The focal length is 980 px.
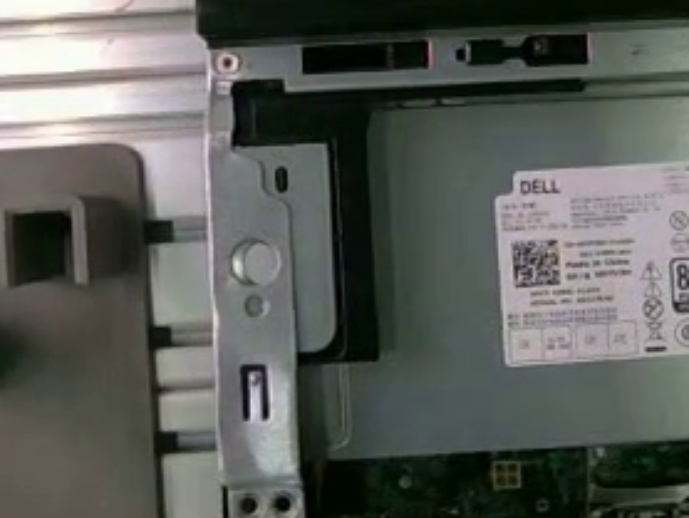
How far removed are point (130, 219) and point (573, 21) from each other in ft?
0.71

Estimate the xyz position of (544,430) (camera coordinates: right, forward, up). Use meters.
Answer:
(0.044, 0.218, -0.037)

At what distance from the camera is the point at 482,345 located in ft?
0.71

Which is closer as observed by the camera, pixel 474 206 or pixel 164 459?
pixel 474 206

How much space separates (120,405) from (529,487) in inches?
6.04

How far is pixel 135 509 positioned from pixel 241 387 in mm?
193

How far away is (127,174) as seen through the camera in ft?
1.22

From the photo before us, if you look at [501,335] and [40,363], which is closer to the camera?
[501,335]

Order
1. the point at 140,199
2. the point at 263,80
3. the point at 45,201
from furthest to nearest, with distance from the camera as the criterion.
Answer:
the point at 140,199, the point at 45,201, the point at 263,80

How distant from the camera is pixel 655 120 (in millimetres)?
212

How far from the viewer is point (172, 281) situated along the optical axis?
0.38 meters

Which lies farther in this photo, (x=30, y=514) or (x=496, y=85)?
(x=30, y=514)

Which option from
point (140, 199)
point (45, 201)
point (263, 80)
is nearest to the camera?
point (263, 80)

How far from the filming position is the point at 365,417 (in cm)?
21.8

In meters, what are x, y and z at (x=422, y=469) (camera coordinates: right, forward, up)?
(0.028, 0.361, -0.075)

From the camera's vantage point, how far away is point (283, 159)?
0.20m

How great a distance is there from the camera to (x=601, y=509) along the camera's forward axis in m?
0.36

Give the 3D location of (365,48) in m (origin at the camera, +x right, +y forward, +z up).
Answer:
(0.004, 0.204, 0.045)

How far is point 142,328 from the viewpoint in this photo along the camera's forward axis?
373 millimetres

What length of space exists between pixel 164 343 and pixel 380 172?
188mm

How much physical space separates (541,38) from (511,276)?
0.171 feet

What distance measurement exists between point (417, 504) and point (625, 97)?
198 millimetres

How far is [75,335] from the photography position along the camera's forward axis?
37.3 cm
